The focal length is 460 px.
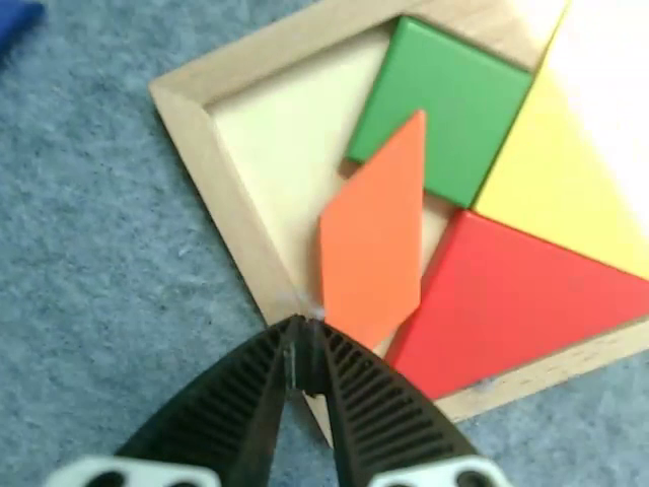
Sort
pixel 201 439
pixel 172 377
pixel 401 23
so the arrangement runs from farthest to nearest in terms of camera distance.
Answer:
pixel 172 377 > pixel 401 23 > pixel 201 439

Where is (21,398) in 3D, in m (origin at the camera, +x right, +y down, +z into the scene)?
(-0.095, 0.047, 0.138)

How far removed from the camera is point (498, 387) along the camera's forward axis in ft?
0.436

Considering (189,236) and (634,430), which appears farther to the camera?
(634,430)

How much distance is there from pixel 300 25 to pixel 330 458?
0.126m

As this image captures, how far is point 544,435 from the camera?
0.484ft

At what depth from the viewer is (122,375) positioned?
13.7 cm

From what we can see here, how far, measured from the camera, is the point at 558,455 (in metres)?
0.149

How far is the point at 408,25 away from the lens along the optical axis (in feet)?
0.353

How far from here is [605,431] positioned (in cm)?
14.8

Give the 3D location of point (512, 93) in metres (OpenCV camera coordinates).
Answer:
(0.043, -0.036, 0.111)

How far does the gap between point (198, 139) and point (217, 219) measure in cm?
2.1

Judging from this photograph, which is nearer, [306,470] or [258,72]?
[258,72]

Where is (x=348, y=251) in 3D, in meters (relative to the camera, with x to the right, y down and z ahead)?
(0.003, 0.002, 0.119)

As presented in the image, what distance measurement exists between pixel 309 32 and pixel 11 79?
0.077m

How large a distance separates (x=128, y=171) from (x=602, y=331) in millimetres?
138

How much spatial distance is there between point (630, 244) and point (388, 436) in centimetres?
8.7

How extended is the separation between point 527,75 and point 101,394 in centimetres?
14.8

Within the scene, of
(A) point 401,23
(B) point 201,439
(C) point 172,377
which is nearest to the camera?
(B) point 201,439

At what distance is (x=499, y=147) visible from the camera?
115 mm

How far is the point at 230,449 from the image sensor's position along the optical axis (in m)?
0.079

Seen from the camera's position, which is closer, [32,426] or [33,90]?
[33,90]

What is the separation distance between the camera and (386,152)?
0.368ft
